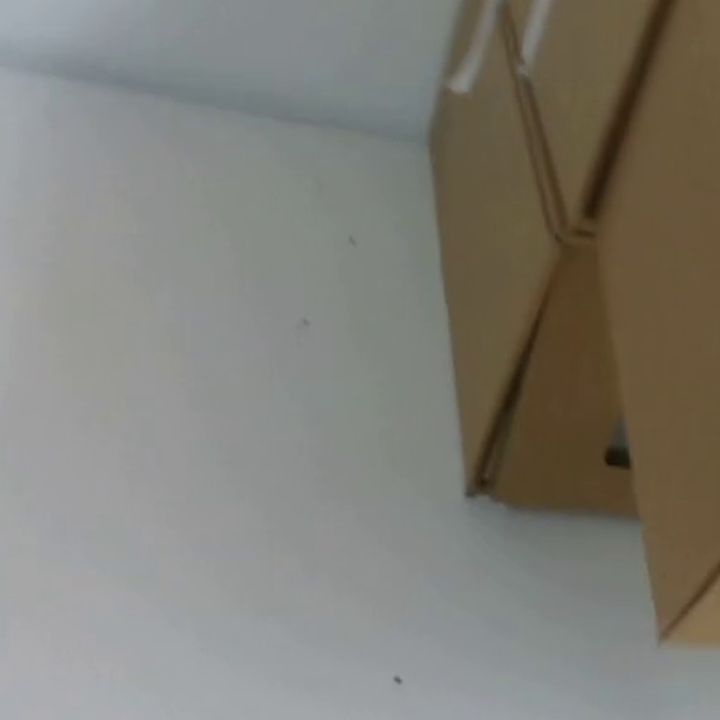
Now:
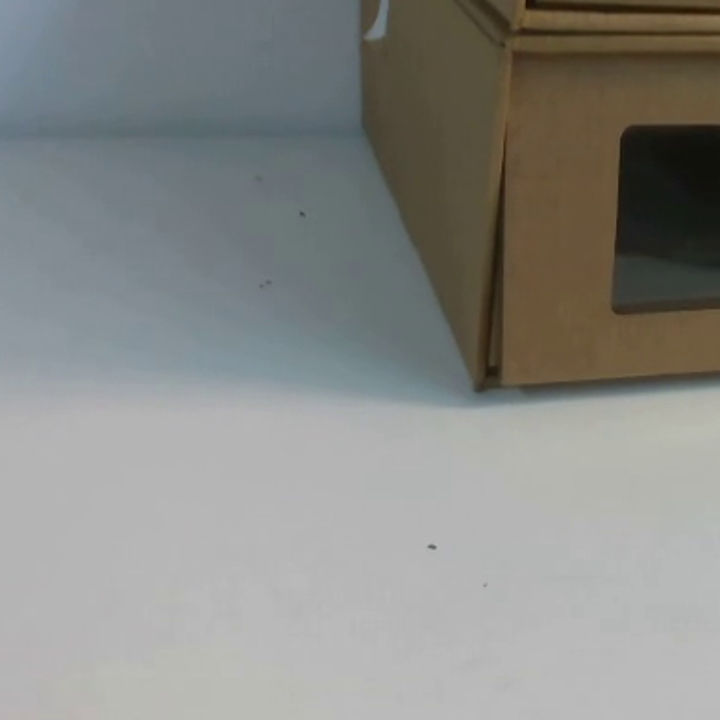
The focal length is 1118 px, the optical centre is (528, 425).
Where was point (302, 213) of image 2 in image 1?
[349, 238]
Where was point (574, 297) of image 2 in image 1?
[573, 443]
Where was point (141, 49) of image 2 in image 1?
[229, 23]
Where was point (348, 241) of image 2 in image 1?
[386, 283]
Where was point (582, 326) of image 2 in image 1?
[574, 466]
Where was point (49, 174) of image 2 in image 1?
[118, 141]
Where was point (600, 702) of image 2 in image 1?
out of view
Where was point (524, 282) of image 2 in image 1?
[531, 424]
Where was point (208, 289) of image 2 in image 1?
[246, 322]
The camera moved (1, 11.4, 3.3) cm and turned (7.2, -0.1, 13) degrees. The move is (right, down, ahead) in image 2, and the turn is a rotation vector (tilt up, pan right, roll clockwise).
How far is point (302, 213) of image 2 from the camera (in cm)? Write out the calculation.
Same point in image 1: (349, 238)
Lens distortion: small
With the camera's turn undone = (349, 238) rotated by (-7.2, 0.1, -13) degrees = (332, 423)
Shift in y = 423 - 213 = 210 px
Pixels from centre = 423 - 425 = -2 px
Depth = (focal length * move down - pixels from centre * move ahead) / shift = (1118 * 11.4 - (-2) * 3.3) / 210 = (12745.2 - (-6.6)) / 210 = 12751.8 / 210 = 60.7 cm
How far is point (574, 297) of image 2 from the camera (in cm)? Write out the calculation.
Same point in image 1: (573, 443)
Lens distortion: small
With the camera's turn undone = (573, 443) rotated by (-7.2, 0.1, -13) degrees = (594, 572)
Shift in y = 572 - 297 = 275 px
Pixels from centre = 572 - 425 = 147 px
Depth = (focal length * move down - pixels from centre * move ahead) / shift = (1118 * 11.4 - 147 * 3.3) / 275 = (12745.2 - 485.1) / 275 = 12260.1 / 275 = 44.6 cm
